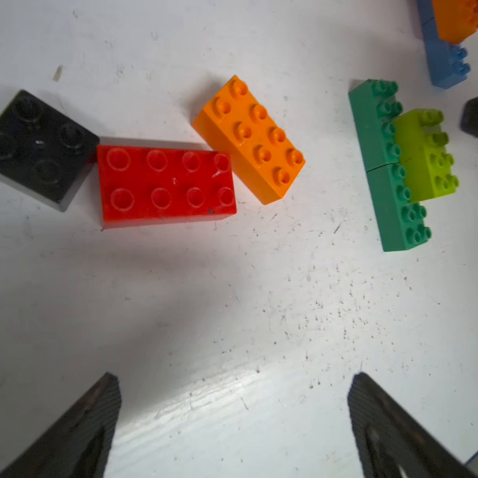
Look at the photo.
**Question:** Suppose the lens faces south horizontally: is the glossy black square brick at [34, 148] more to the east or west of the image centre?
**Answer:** East.

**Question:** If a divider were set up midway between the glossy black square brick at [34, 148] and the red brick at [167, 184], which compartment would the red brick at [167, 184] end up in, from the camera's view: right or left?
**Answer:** Right.

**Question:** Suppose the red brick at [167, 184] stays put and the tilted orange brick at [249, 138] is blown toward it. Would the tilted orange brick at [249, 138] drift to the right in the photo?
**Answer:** No.

